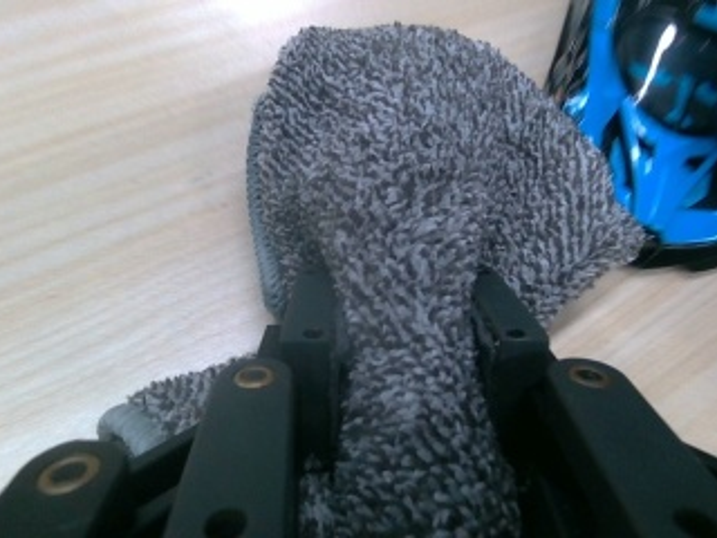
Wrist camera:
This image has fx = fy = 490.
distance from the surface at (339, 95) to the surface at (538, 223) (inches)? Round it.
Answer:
2 in.
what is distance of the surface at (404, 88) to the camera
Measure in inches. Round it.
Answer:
4 in.
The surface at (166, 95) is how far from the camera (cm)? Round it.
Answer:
15 cm.
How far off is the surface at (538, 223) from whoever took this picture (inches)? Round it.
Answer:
4 in.
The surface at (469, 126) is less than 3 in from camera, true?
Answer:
No.
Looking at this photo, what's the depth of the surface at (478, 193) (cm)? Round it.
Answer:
9 cm.
